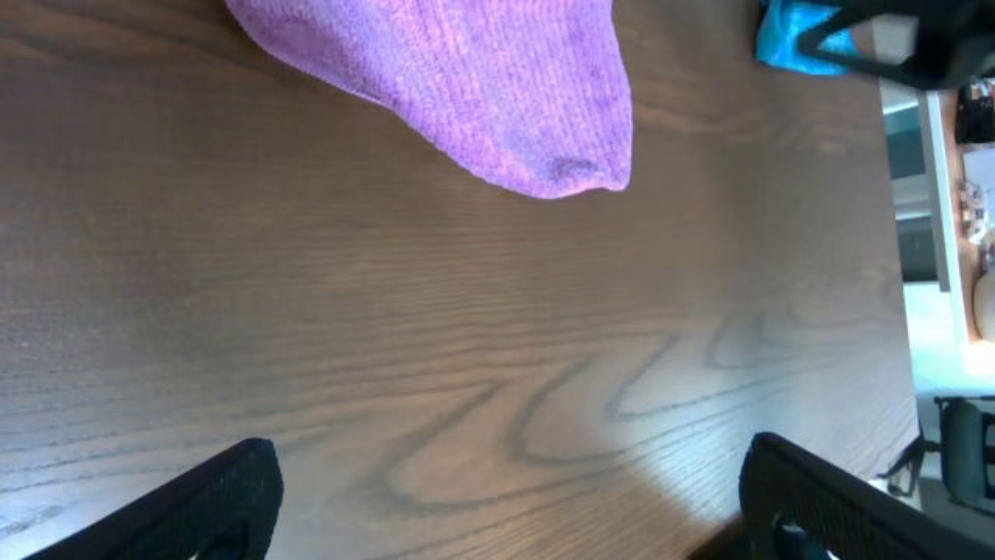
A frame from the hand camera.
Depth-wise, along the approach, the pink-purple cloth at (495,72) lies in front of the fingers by 29.4 centimeters.
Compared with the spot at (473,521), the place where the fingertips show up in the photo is higher.
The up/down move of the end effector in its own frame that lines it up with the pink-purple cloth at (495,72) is 4.9 centimeters up.
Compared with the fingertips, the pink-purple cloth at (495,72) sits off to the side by 0.5 centimeters to the left.
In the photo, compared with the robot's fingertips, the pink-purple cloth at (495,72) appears higher.
